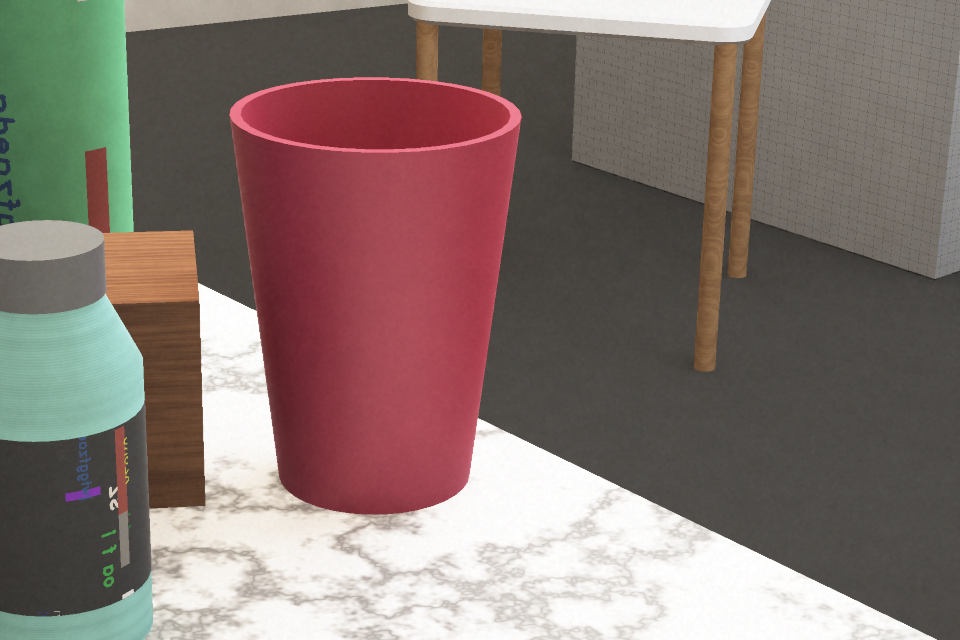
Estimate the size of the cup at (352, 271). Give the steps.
Actual size ≈ 12.7 cm
Opposite edges: (319, 506), (381, 78)
Apparent size = √((381 − 319)² + (506 − 78)²) = 432 px
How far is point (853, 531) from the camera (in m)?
2.169
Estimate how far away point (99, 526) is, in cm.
47.3
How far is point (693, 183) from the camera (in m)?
3.276
